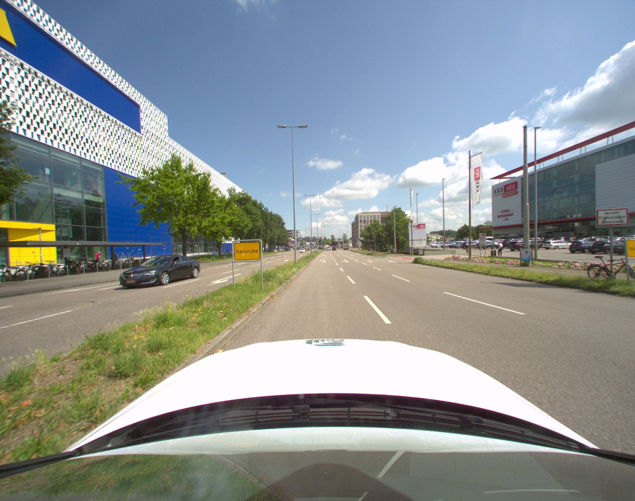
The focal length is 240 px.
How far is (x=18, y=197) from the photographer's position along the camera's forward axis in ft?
45.1

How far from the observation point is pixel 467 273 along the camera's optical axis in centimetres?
1446

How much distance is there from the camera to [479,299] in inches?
274

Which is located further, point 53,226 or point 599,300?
point 53,226

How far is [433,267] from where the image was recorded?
60.6 feet

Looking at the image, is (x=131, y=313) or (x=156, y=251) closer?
(x=131, y=313)

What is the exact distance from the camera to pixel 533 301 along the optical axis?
6.57 meters

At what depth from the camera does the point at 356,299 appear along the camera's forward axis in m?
6.93

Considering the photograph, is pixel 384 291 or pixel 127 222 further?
pixel 127 222

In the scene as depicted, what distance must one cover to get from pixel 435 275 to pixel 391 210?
41.0 meters

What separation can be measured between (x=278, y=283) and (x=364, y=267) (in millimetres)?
11615

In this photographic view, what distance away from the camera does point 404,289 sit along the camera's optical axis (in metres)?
8.71

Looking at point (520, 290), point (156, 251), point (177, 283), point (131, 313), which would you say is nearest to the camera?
point (131, 313)

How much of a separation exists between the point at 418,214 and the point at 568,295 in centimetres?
5188

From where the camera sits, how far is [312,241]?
1893 inches

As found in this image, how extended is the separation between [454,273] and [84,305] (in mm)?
16535

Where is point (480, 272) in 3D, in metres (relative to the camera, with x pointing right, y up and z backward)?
(9.78, -1.44, -14.68)

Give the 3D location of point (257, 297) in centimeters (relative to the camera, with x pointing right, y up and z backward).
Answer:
(-173, -127, -633)

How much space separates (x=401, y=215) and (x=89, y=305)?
2029 inches

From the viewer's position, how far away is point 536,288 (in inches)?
348

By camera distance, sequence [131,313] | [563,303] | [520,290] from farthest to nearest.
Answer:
[520,290]
[563,303]
[131,313]

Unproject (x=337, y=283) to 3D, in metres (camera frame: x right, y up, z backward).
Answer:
(0.67, -1.47, -10.18)

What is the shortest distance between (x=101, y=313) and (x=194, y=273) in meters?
8.67
